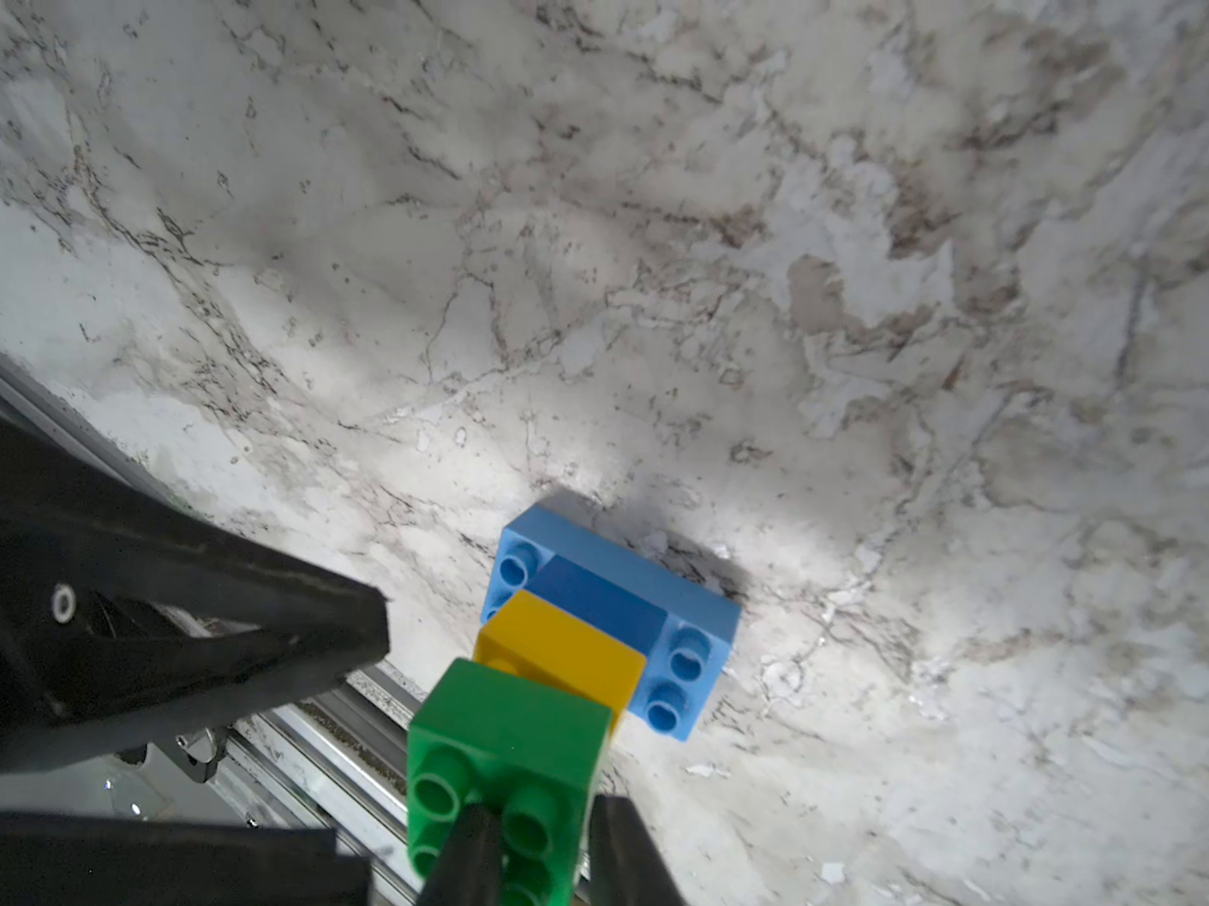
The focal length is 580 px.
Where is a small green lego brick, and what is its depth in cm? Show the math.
Position in the image: (505, 740)
Endpoints: (408, 770), (588, 814)
Size in pixels = √((588 - 408)² + (814 - 770)²) = 185 px
Actual size ≈ 2.8 cm
Depth = focal length × actual size / size in pixels = 580 × 2.8 / 185 = 8.8 cm
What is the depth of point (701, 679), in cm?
13.5
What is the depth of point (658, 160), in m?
0.13
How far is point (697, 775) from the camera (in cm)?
17.3
